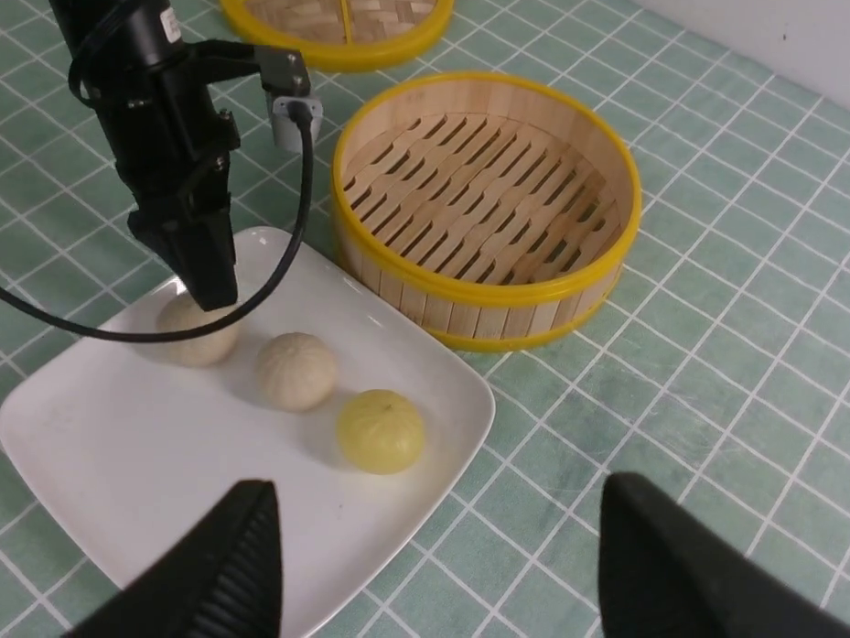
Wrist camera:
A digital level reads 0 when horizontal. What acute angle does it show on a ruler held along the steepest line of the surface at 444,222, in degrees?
0
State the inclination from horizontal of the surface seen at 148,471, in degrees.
0
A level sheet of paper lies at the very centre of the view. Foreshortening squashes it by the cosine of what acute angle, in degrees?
37
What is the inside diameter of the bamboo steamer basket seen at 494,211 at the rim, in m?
0.216
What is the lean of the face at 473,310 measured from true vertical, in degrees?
0
